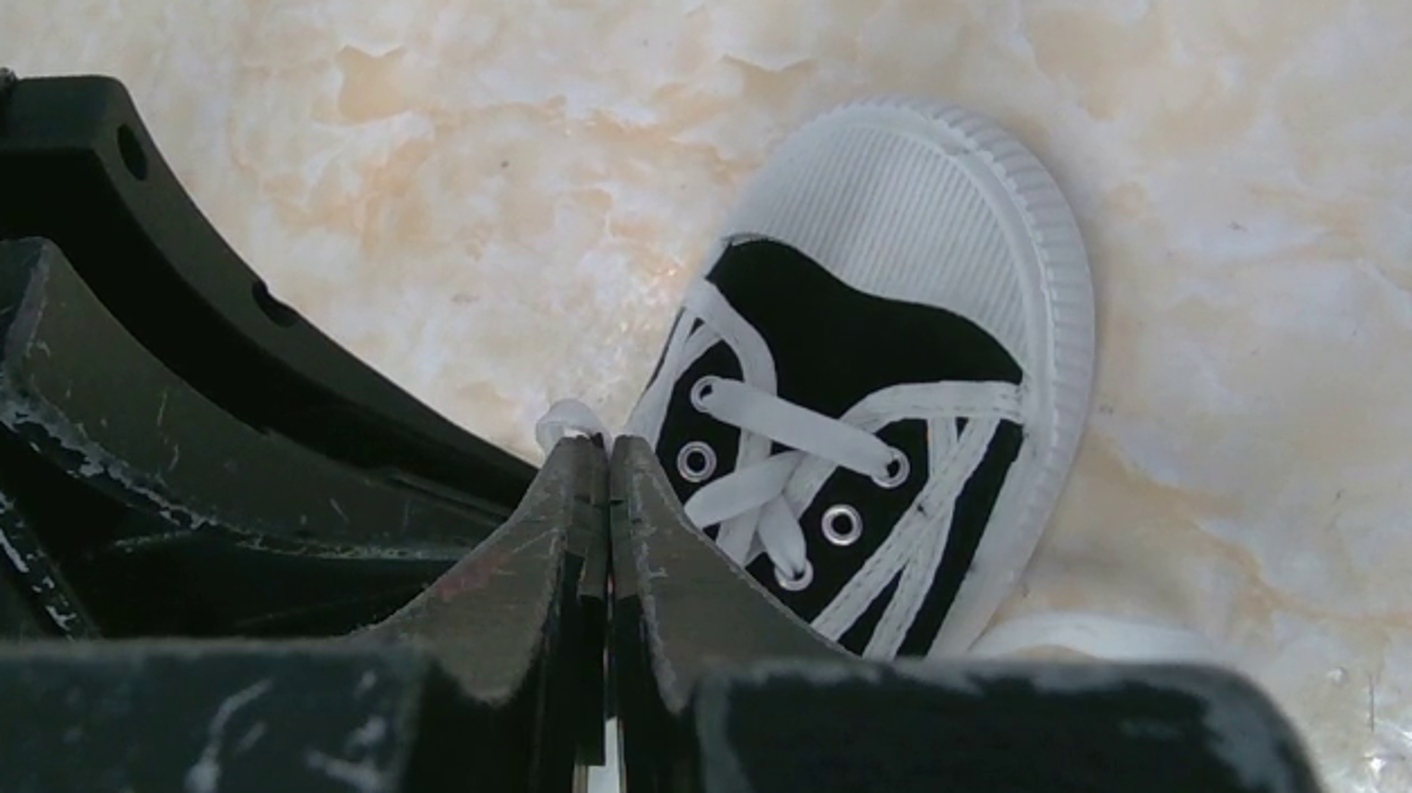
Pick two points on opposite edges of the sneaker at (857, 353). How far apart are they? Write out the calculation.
Actual span ≈ 9.2 cm
Edge pixels: (701, 276), (1070, 460)
Span in the image = √((1070 - 701)² + (460 - 276)²) = 412 px
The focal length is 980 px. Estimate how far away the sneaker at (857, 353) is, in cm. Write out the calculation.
Depth = focal length × actual span / span in the image = 980 × 9.2 / 412 = 21.9 cm
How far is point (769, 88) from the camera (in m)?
0.28
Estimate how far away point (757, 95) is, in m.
0.28
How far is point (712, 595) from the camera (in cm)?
8.6
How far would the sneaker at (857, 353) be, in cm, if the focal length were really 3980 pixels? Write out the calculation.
Depth = focal length × actual span / span in the image = 3980 × 9.2 / 412 = 88.9 cm
